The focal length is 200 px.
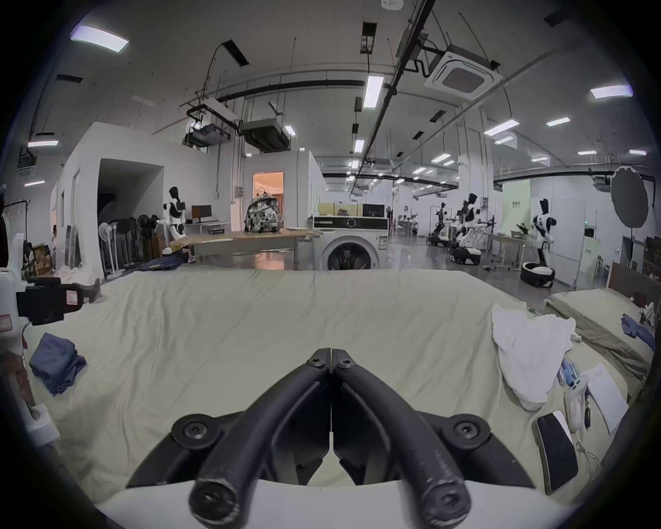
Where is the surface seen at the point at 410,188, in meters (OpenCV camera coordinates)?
(3.163, -2.996, 6.946)

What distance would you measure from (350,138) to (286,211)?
4416 mm

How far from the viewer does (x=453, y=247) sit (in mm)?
3934

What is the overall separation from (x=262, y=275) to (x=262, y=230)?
53.0 centimetres

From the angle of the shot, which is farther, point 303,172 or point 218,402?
point 303,172

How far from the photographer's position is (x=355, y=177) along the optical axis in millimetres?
7362

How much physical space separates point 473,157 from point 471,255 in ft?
13.168

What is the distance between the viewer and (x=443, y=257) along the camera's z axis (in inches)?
176.13

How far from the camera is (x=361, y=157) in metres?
7.425

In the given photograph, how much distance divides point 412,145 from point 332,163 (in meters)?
3.686

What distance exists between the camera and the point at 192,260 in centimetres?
107.9

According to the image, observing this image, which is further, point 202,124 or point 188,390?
point 202,124

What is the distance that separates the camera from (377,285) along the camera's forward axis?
2.569ft

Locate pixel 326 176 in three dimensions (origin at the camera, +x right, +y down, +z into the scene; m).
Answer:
(-0.174, -3.676, 7.690)

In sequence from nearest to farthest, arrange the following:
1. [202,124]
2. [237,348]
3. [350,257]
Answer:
[237,348] → [350,257] → [202,124]

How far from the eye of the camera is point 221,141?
188.90 inches

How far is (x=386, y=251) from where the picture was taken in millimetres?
1509

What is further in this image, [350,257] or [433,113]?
[433,113]

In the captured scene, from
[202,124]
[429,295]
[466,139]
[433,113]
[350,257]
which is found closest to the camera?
[429,295]

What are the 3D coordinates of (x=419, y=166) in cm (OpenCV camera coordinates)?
(375.1, -413.9, 706.7)

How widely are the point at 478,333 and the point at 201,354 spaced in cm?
68.1

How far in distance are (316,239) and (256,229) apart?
46.1 centimetres

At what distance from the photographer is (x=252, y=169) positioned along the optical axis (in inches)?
234.13
